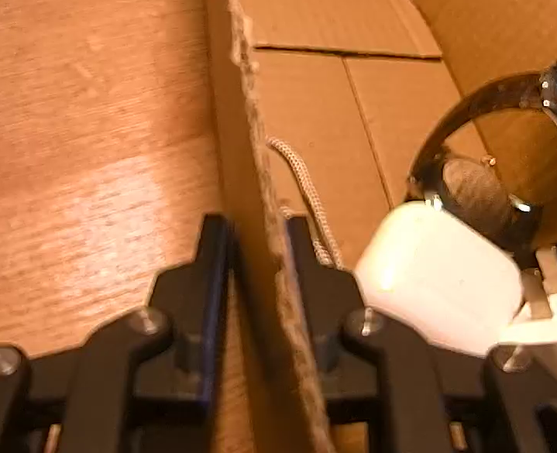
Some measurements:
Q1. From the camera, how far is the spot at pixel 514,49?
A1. 164 millimetres

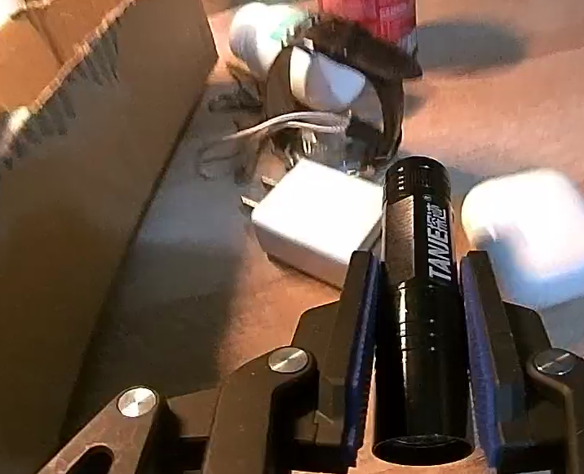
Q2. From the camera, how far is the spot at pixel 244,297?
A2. 178 millimetres

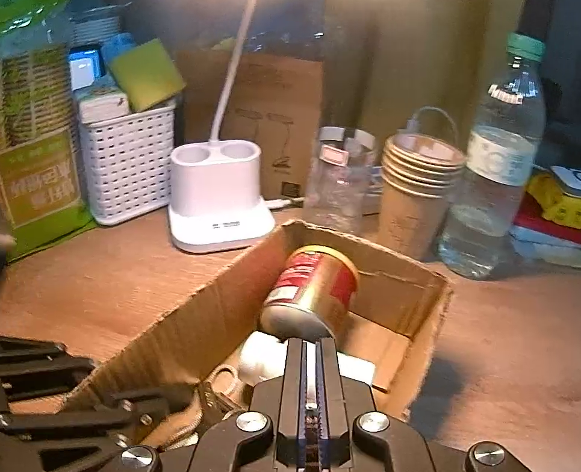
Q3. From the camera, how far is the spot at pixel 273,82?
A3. 344 millimetres

